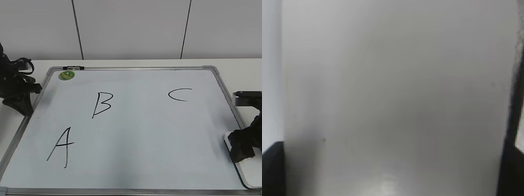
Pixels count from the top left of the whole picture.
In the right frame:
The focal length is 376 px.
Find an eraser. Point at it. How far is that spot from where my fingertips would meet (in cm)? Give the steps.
Where the fingertips would meet: at (388, 164), depth ~ 12.1 cm
Eraser: at (398, 68), depth ~ 9.9 cm
Ahead = object depth - fingertip depth = 9.9 - 12.1 = -2.2 cm
Right of the fingertips ~ 0.3 cm
Down from the fingertips ~ -3.0 cm
Straight-line distance = sqrt(ahead**2 + right**2 + down**2) = sqrt((-2.2)**2 + 0.3**2 + (-3.0)**2) = 3.7 cm
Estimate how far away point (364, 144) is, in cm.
10.4
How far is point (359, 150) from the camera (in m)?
0.10
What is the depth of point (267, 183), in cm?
9.1
